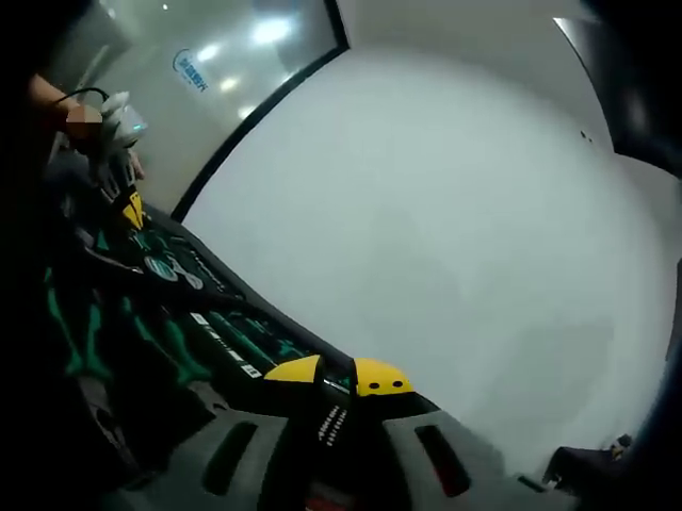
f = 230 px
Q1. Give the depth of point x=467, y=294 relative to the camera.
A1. around 546 mm

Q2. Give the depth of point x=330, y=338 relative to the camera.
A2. around 601 mm

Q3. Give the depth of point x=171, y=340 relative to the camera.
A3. around 134 mm

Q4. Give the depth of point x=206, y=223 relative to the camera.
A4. around 842 mm

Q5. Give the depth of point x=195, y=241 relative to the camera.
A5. around 739 mm

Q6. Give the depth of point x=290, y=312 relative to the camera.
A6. around 649 mm

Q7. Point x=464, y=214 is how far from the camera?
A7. around 610 mm

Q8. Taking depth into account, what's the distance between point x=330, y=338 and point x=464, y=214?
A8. around 542 mm

